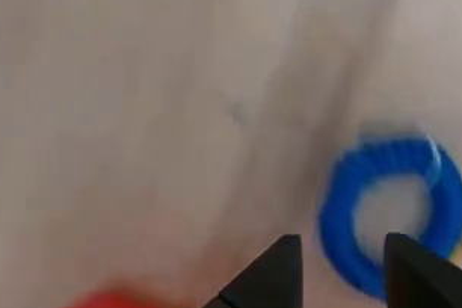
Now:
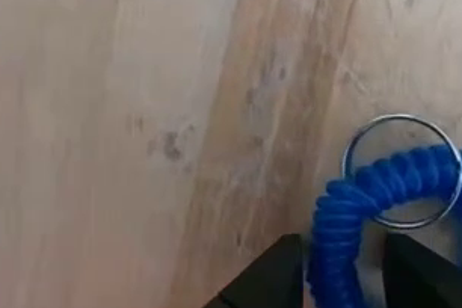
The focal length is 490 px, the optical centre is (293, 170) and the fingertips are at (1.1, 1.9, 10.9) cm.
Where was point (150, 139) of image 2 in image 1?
[223, 108]
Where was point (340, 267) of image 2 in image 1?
[342, 215]
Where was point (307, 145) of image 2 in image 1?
[333, 128]
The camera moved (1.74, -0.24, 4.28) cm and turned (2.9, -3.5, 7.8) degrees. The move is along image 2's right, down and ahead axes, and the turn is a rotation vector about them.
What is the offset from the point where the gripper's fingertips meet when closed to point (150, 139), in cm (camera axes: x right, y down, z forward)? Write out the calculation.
Same point in image 1: (223, 108)
Lens distortion: small
Corrected for the turn = (223, 108) rotated by (-2.9, 3.5, -7.8) degrees = (248, 141)
Parallax in x = 248 - 150 = 98 px
Pixels from centre = 248 - 293 = -45 px
Depth = (focal length × move right - pixels from centre × move ahead) / parallax = (490 × 1.74 - (-45) × 4.28) / 98 = (852.6 - (-192.6)) / 98 = 1045.2 / 98 = 10.7 cm
Right of the camera = (x - centre x) × depth / focal length = (150 - 293) × 10.7 / 490 = -3.1 cm
Down from the camera = (y - centre y) × depth / focal length = (139 - 170) × 10.7 / 490 = -0.7 cm
From the fingertips = (right, down, depth) - fingertips = (-3.1, -0.7, 10.7) - (1.1, 1.9, 10.9) = (-4.2, -2.6, -0.2) cm
Between the fingers? no
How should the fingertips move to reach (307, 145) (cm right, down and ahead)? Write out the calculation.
Same point in image 1: (333, 128)
Lens distortion: small
Corrected for the turn = (333, 128) rotated by (-2.9, 3.5, -7.8) degrees = (359, 146)
Parallax in x = 359 - 307 = 52 px
Pixels from centre = 359 - 293 = 66 px
Depth = (focal length × move right - pixels from centre × move ahead) / parallax = (490 × 1.74 - 66 × 4.28) / 52 = (852.6 - 282.48) / 52 = 570.12 / 52 = 11.0 cm
Right of the camera = (x - centre x) × depth / focal length = (307 - 293) × 11.0 / 490 = 0.3 cm
Down from the camera = (y - centre y) × depth / focal length = (145 - 170) × 11.0 / 490 = -0.6 cm
From the fingertips = (right, down, depth) - fingertips = (0.3, -0.6, 11.0) - (1.1, 1.9, 10.9) = (-0.8, -2.5, 0.1) cm
Between the fingers? no
